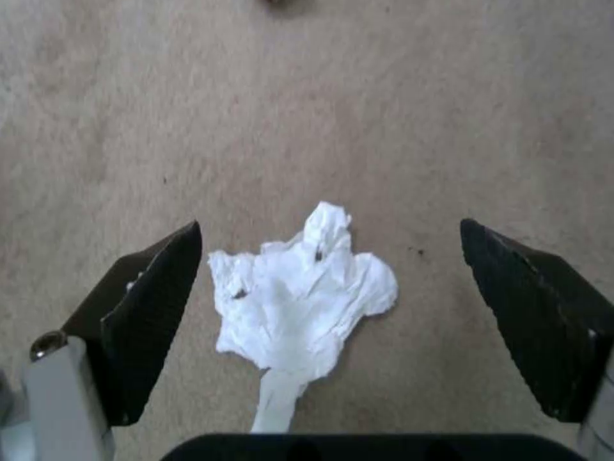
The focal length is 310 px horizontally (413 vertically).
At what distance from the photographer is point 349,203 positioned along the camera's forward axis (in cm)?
19.7

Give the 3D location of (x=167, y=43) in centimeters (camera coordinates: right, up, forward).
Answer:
(-10.8, 10.8, 23.6)

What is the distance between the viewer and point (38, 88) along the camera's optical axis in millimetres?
227

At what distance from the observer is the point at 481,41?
0.231 m

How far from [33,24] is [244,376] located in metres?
0.270

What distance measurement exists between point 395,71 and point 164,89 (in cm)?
16.9

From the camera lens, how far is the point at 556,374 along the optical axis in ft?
0.246

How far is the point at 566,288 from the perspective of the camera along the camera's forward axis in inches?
3.07

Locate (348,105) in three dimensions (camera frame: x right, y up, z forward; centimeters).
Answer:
(2.8, 6.6, 21.7)

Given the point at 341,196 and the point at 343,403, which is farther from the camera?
the point at 341,196

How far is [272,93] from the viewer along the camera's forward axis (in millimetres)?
221

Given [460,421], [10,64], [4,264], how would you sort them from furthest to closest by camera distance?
[10,64] > [4,264] > [460,421]

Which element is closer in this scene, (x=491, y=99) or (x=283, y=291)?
(x=283, y=291)

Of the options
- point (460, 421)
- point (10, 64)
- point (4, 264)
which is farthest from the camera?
point (10, 64)

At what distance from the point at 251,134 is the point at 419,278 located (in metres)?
0.130

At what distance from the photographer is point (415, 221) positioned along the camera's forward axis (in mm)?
192

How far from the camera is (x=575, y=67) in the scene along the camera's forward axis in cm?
22.2

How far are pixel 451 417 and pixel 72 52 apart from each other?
0.321 metres

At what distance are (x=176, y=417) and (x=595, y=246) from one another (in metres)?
0.253

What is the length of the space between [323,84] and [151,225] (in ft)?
0.449

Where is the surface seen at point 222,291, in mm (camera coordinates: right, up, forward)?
(-49, -26, 179)

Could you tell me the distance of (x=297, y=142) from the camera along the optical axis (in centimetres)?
21.0

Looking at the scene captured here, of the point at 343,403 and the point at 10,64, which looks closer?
the point at 343,403
